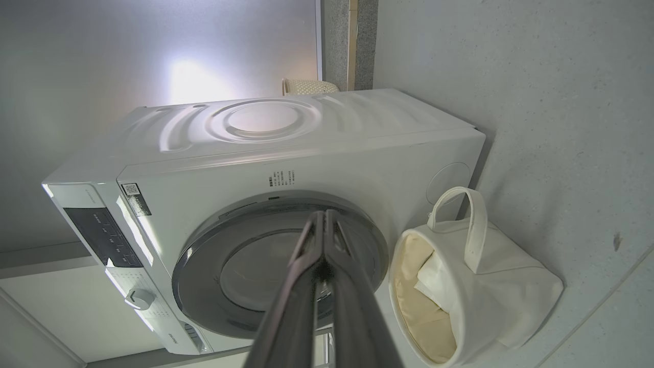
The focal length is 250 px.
straight-line distance the surface at (x=391, y=204) to the surface at (x=407, y=75): 441 mm
range the surface at (x=250, y=299) to the surface at (x=95, y=228): 362 mm
measured depth of the surface at (x=257, y=136): 506 mm
